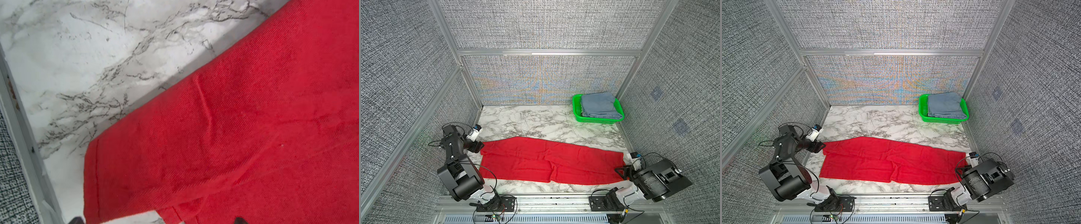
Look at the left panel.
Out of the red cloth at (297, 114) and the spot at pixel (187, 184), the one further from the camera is the red cloth at (297, 114).
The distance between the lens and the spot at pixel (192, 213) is 0.17 m.
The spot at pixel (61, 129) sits 0.20 m from the camera.
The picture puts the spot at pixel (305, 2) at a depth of 0.20 m.
